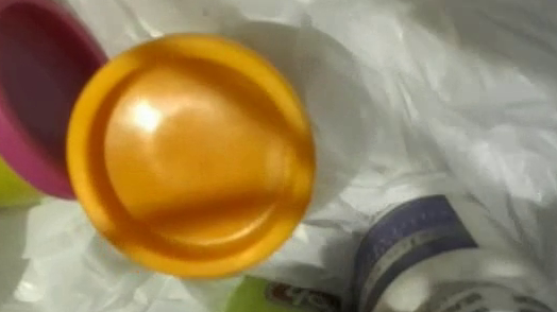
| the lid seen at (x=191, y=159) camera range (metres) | 0.160 |
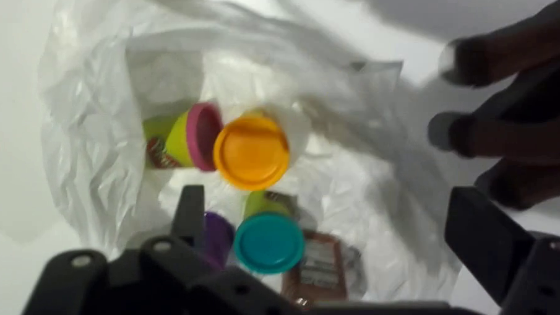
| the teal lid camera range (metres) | 0.326 |
